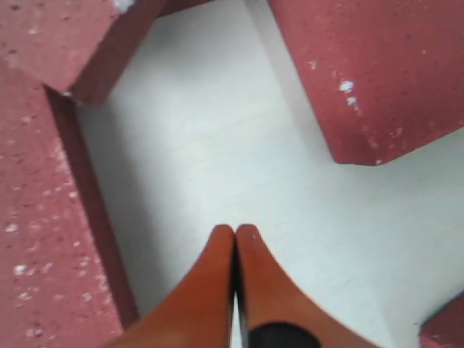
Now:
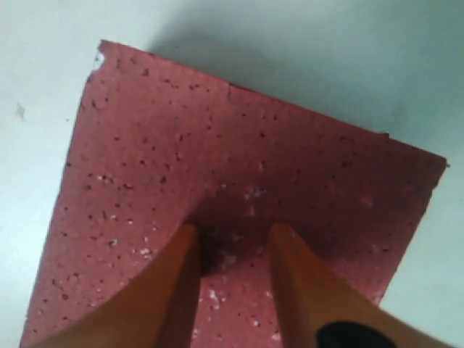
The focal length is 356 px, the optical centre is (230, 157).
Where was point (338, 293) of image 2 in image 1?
on the gripper
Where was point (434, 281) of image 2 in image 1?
out of view
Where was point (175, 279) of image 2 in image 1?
on the gripper
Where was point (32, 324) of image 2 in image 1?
out of view
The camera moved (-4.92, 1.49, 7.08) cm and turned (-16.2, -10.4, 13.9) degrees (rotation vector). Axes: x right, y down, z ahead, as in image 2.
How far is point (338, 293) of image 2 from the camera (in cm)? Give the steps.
In image 1: it moves with the camera, so can't triangulate
Estimated depth ≈ 7.6 cm
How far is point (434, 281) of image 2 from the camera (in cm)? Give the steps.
In image 1: out of view, so can't triangulate
Estimated depth ≈ 17.6 cm
